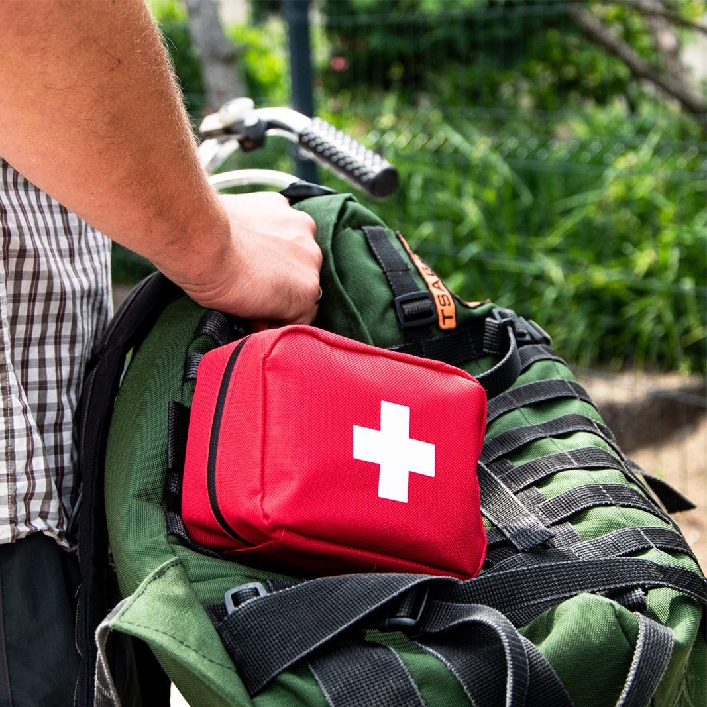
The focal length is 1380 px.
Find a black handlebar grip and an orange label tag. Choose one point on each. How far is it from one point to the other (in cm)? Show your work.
Black handlebar grip: at (349, 159), depth ≈ 130.7 cm
Orange label tag: at (434, 289), depth ≈ 112.3 cm
Difference in the image plane ≈ 15.2 cm
Depth difference = 130.7 − 112.3 = 18.4 cm
Distance = √(difference in the image plane² + depth difference²) = √(15.2² + 18.4²) = 23.9 cm
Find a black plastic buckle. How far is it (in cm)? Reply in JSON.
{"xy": [521, 326], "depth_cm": 114.5}
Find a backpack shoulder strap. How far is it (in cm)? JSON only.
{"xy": [91, 484], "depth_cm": 98.6}
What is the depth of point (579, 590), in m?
0.913
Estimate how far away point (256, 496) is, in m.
0.909
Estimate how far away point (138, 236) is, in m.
0.953
